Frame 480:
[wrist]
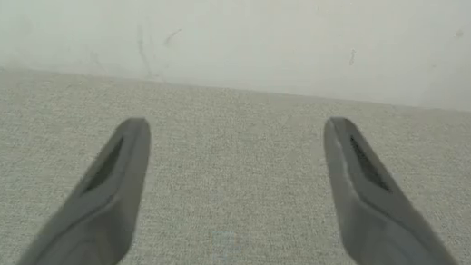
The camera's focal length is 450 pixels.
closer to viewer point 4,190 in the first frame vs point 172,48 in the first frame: point 4,190 in the first frame
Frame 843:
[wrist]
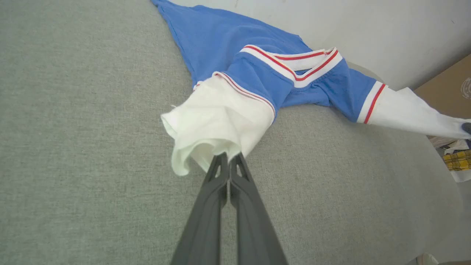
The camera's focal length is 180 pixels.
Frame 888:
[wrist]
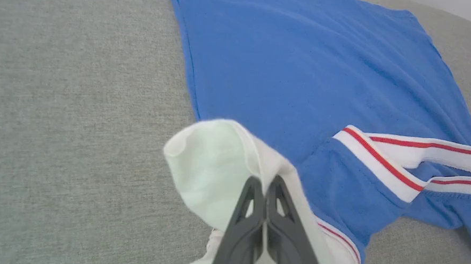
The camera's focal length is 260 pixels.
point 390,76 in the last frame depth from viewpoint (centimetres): 27
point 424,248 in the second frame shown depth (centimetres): 24
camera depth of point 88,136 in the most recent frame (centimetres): 18
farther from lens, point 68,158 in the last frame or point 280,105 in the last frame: point 280,105 in the last frame
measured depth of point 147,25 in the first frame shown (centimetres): 53
